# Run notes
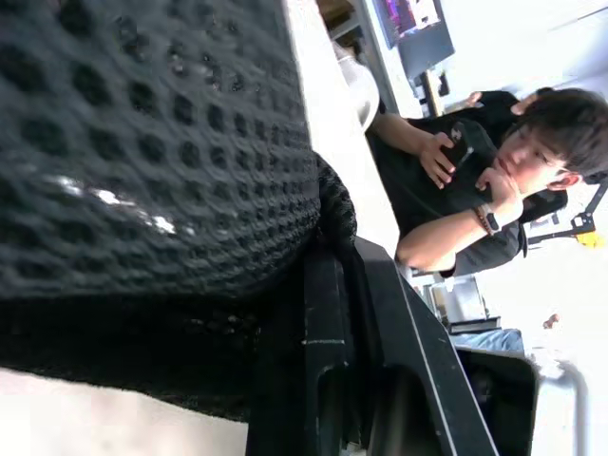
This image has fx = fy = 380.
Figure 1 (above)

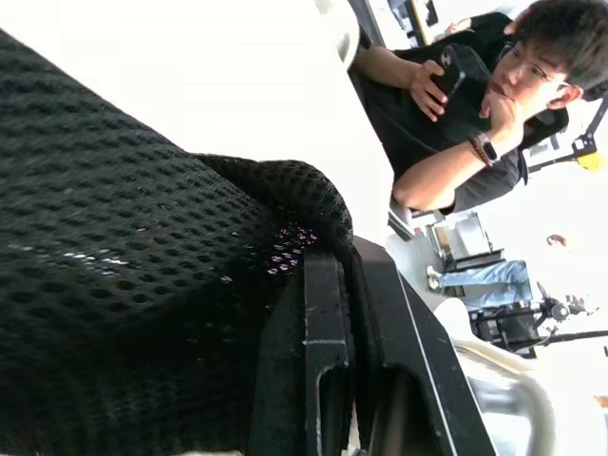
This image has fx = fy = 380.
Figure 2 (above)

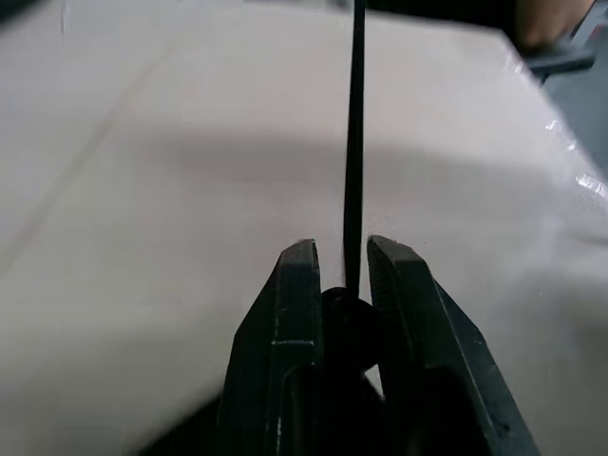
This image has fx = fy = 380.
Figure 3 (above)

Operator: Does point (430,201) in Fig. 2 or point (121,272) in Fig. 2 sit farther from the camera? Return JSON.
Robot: {"result": "point (430,201) in Fig. 2"}
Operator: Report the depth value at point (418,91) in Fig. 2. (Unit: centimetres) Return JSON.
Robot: {"result_cm": 86.0}
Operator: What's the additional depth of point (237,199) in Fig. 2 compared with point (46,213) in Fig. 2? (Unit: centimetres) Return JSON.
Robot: {"result_cm": 2.9}
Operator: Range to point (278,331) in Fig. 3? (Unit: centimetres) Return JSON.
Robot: {"result_cm": 6.4}
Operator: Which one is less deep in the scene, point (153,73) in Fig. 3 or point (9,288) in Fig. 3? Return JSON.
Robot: {"result": "point (9,288) in Fig. 3"}
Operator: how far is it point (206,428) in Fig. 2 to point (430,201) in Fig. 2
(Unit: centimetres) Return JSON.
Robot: {"result_cm": 80.4}
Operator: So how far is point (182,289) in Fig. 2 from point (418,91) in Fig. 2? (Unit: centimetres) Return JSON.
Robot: {"result_cm": 89.3}
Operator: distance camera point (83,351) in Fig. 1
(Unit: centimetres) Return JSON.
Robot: {"result_cm": 7.0}
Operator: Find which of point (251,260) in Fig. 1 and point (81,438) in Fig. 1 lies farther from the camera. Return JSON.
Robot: {"result": "point (81,438) in Fig. 1"}
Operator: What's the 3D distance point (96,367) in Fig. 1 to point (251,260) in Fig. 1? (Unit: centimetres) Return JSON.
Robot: {"result_cm": 3.8}
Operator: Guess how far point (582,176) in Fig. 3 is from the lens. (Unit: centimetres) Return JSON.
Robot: {"result_cm": 29.6}
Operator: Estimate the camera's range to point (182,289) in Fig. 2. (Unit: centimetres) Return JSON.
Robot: {"result_cm": 8.3}
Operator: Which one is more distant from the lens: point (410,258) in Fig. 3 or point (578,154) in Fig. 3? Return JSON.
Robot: {"result": "point (578,154) in Fig. 3"}
